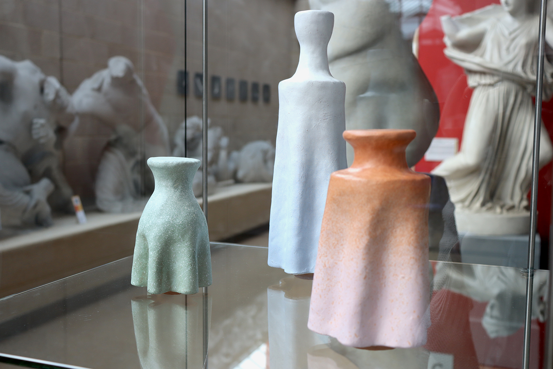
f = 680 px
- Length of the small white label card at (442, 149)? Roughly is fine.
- 0.2m
